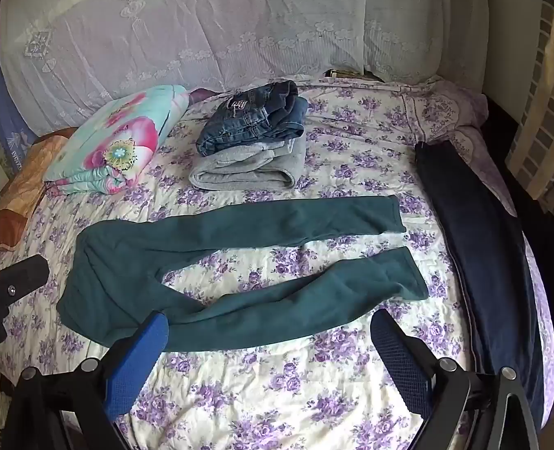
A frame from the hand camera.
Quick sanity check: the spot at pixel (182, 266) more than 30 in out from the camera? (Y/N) N
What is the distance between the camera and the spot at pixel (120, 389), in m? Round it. 0.06
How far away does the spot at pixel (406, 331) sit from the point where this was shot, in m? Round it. 0.32
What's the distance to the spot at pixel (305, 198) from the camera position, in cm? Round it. 49
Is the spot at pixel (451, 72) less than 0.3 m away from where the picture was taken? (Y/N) N
